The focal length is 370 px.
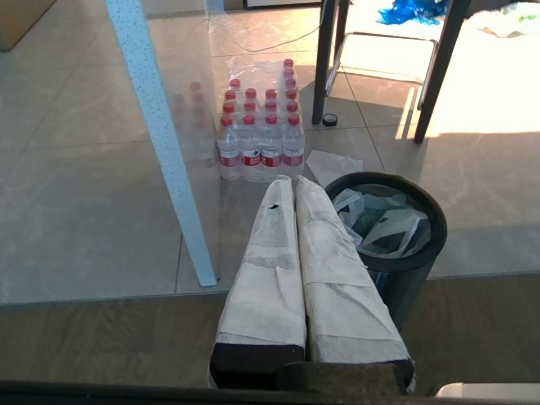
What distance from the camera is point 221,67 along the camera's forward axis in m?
1.66

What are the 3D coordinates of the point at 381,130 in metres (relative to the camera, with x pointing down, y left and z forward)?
(-0.258, -0.398, 1.329)

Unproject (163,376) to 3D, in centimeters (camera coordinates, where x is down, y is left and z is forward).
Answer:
(36.6, 22.5, 75.2)

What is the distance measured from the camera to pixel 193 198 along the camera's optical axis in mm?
667

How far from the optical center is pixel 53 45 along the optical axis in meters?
1.85

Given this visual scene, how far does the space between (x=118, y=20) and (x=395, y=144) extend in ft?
3.42

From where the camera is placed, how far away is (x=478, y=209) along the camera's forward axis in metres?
1.07

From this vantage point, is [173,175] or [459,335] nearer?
[173,175]

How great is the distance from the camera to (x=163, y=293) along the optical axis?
2.916 feet

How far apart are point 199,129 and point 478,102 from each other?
1.18 m

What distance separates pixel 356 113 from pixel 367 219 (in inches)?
31.92

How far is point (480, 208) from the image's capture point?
1.07 meters

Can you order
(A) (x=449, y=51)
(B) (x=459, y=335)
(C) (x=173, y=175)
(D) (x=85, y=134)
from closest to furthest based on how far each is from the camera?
(C) (x=173, y=175), (B) (x=459, y=335), (A) (x=449, y=51), (D) (x=85, y=134)

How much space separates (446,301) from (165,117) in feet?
2.49

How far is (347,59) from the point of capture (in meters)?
1.70

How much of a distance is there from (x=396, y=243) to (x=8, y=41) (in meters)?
2.17

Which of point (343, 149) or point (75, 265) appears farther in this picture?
point (343, 149)

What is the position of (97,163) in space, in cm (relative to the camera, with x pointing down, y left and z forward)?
(-13.0, 58.8, 121.8)

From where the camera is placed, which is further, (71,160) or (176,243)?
(71,160)

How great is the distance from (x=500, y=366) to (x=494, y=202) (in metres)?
0.49

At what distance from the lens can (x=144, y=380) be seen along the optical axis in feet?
2.46

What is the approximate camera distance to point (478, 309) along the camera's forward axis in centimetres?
86.0

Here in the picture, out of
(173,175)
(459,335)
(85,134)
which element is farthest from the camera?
(85,134)
